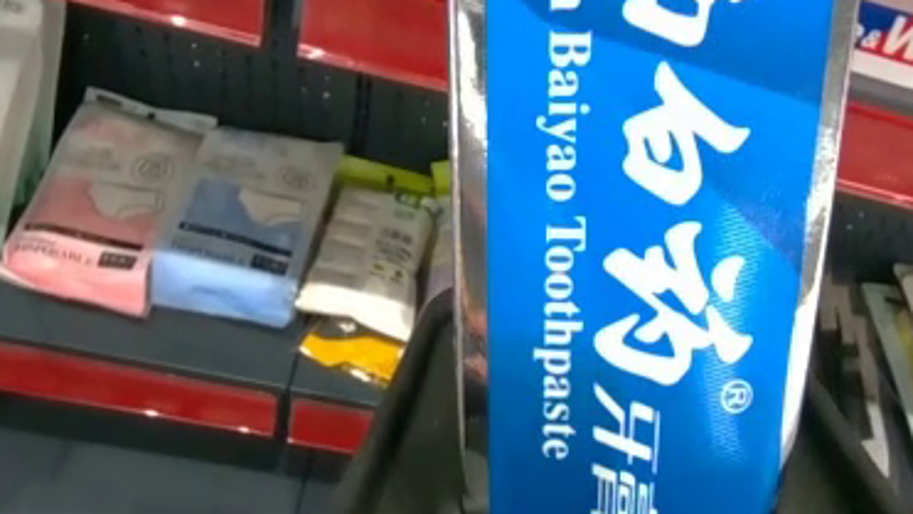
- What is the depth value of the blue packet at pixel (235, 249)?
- Depth: 69.2cm.
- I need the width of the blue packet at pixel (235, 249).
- I'd put it at 11.2cm.
